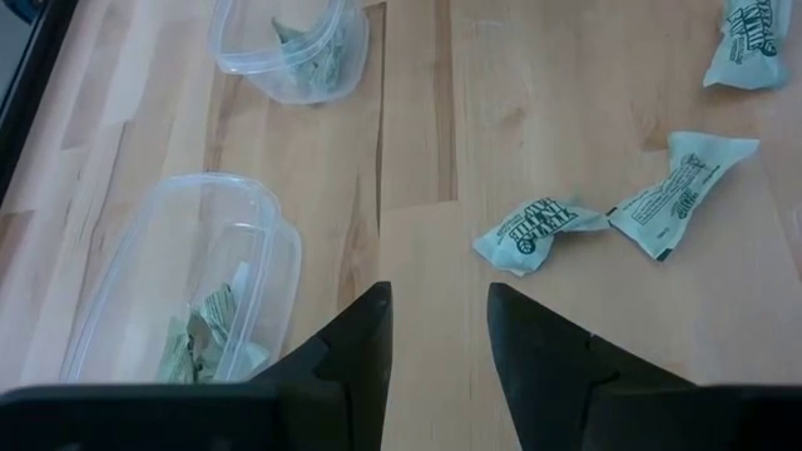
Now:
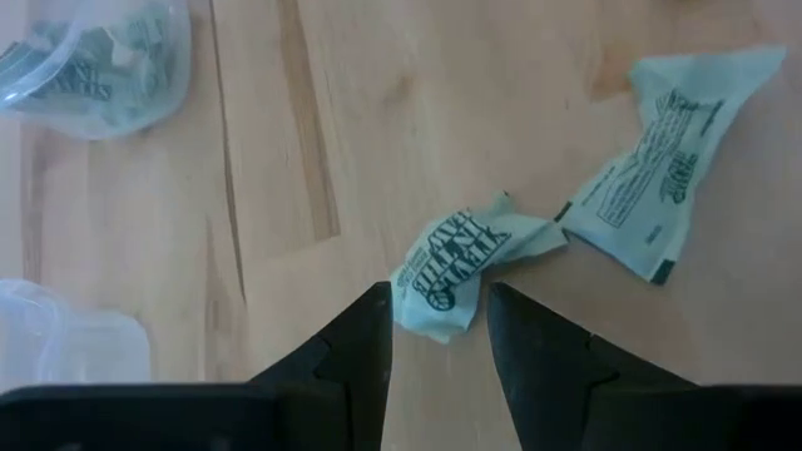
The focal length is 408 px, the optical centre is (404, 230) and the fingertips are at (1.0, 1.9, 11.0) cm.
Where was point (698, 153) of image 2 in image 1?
[699, 192]
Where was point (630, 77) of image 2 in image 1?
[669, 141]
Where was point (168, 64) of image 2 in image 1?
[342, 62]
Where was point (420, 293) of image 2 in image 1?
[513, 240]
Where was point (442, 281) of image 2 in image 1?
[530, 234]
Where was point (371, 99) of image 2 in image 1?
[494, 118]
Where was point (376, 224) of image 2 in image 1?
[484, 198]
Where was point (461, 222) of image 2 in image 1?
[548, 203]
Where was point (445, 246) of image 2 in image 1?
[535, 215]
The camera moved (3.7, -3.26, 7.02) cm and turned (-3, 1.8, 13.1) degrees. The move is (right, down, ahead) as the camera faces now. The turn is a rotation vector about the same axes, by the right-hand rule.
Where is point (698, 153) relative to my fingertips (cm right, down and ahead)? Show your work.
Match in image 1: (699, 192)
Lens distortion: small
Corrected for the turn = (699, 192) rotated by (3, -1.8, -13.1) degrees = (665, 108)
Disparity in y = 108 − 153 = -45 px
Pixels from centre = 108 − 230 = -122 px
Depth = (focal length × move down − pixels from centre × move ahead) ÷ disparity = (408 × (-3.26) − (-122) × 7.02) ÷ (-45) = (-1330.08 − (-856.44)) ÷ (-45) = -473.64 ÷ (-45) = 10.5 cm
Right of the camera = (x − centre x) × depth ÷ focal length = (698 − 404) × 10.5 ÷ 408 = 7.6 cm
Down from the camera = (y − centre y) × depth ÷ focal length = (153 − 230) × 10.5 ÷ 408 = -2.0 cm
From the fingertips = (right, down, depth) − fingertips = (7.6, -2.0, 10.5) − (1.0, 1.9, 11.0) = (6.6, -3.9, -0.5) cm
Between the fingers? no
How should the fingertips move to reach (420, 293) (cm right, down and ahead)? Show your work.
Match in image 1: (513, 240)
Lens distortion: small
Corrected for the turn = (513, 240) rotated by (3, -1.8, -13.1) degrees = (497, 195)
Disparity in y = 195 − 293 = -98 px
Pixels from centre = 195 − 230 = -35 px
Depth = (focal length × move down − pixels from centre × move ahead) ÷ disparity = (408 × (-3.26) − (-35) × 7.02) ÷ (-98) = (-1330.08 − (-245.7)) ÷ (-98) = -1084.38 ÷ (-98) = 11.1 cm
Right of the camera = (x − centre x) × depth ÷ focal length = (420 − 404) × 11.1 ÷ 408 = 0.4 cm
Down from the camera = (y − centre y) × depth ÷ focal length = (293 − 230) × 11.1 ÷ 408 = 1.7 cm
From the fingertips = (right, down, depth) − fingertips = (0.4, 1.7, 11.1) − (1.0, 1.9, 11.0) = (-0.6, -0.2, 0.1) cm
Between the fingers? yes
